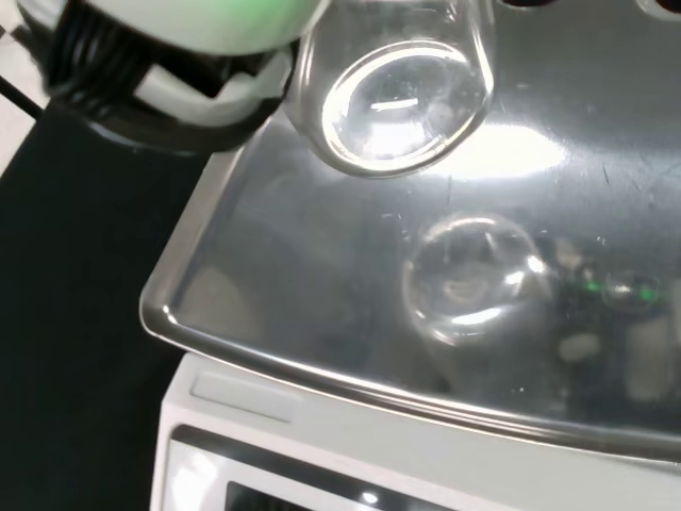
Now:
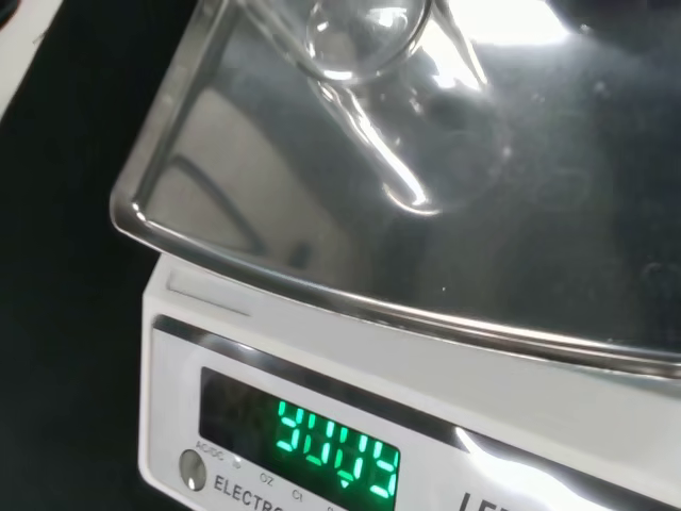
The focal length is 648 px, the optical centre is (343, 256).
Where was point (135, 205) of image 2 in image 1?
[166, 309]
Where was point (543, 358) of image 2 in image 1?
[632, 458]
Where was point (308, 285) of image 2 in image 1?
[366, 387]
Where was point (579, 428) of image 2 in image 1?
out of view
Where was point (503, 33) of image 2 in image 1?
[542, 146]
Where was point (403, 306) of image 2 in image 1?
[474, 407]
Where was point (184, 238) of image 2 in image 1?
[220, 341]
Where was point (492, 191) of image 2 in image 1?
[552, 291]
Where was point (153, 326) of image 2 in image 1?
[171, 436]
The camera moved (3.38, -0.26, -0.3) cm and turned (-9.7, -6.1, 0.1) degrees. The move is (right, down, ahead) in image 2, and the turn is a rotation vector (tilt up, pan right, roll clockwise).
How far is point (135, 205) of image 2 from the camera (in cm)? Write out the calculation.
Match in image 1: (166, 309)
Lens distortion: small
Corrected for the turn = (166, 309) rotated by (9.7, 6.1, -0.1) degrees = (238, 199)
Disparity in x = 238 - 135 = 103 px
Pixels from centre = 238 - 343 = -105 px
Depth = (focal length * move right - pixels from centre * move ahead) / disparity = (648 * 3.38 - (-105) * (-0.3)) / 103 = (2190.24 - 31.5) / 103 = 2158.74 / 103 = 21.0 cm
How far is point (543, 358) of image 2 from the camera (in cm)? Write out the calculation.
Match in image 1: (632, 458)
Lens distortion: small
Corrected for the turn = (632, 458) rotated by (9.7, 6.1, -0.1) degrees = (706, 350)
Disparity in x = 706 - 543 = 163 px
Pixels from centre = 706 - 343 = 363 px
Depth = (focal length * move right - pixels from centre * move ahead) / disparity = (648 * 3.38 - 363 * (-0.3)) / 163 = (2190.24 - (-108.9)) / 163 = 2299.14 / 163 = 14.1 cm
